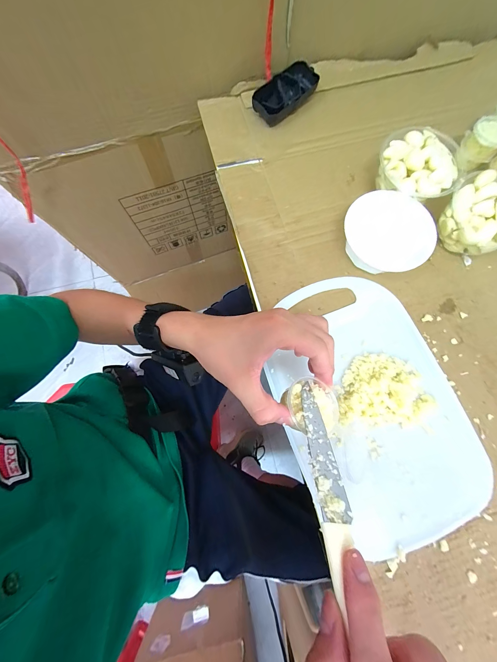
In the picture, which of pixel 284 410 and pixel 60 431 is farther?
pixel 60 431

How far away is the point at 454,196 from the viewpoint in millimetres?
312

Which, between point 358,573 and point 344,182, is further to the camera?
point 344,182

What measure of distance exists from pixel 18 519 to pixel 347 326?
37.0 centimetres

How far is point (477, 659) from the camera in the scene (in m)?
0.24

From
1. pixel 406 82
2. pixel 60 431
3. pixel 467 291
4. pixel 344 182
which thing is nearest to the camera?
pixel 60 431

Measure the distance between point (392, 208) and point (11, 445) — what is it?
478 mm

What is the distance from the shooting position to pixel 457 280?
336 millimetres

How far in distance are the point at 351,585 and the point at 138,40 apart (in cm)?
62.2

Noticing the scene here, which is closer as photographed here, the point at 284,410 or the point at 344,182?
the point at 284,410

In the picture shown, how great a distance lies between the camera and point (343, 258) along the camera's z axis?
13.34 inches

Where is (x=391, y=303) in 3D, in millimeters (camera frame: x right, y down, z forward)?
(194, -37, 323)

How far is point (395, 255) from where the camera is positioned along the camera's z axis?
0.993 ft

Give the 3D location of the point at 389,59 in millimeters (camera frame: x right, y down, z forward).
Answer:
(250, -481, 421)

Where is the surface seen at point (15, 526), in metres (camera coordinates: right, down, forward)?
(-0.177, 0.148, 0.180)

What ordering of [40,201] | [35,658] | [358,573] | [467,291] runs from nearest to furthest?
1. [358,573]
2. [35,658]
3. [467,291]
4. [40,201]

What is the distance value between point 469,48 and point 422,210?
0.39 m

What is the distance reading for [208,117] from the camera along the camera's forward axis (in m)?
0.39

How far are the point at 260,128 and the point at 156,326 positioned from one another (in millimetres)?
374

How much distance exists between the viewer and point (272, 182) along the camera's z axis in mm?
365

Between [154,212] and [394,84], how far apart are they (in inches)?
20.86

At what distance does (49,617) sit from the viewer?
7.52 inches

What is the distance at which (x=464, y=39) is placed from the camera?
411 mm
